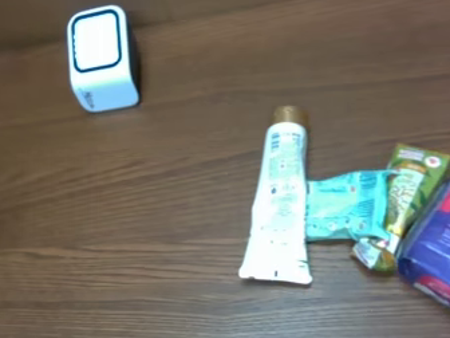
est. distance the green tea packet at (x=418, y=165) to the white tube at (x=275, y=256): 6.8 inches
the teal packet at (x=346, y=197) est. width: 3.2 inches
